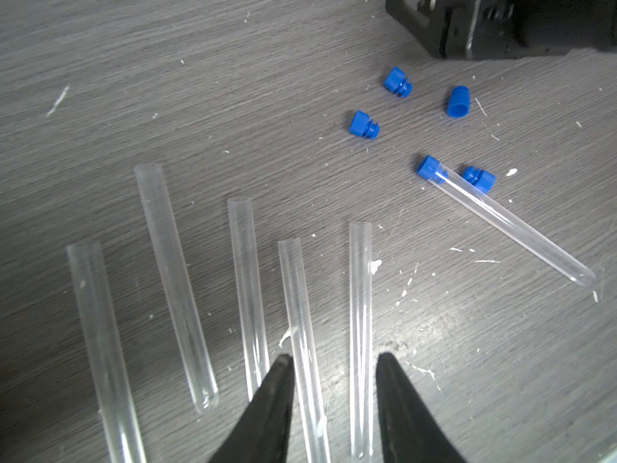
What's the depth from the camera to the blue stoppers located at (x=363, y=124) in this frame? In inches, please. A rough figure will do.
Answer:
7
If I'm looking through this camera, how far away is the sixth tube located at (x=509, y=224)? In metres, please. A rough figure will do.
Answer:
0.19
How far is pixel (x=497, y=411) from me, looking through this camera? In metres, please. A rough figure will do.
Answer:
0.18
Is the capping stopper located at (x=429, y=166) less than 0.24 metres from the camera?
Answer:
Yes
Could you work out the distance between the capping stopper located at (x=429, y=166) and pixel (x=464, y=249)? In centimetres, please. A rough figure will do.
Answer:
7
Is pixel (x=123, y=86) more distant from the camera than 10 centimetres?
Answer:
Yes
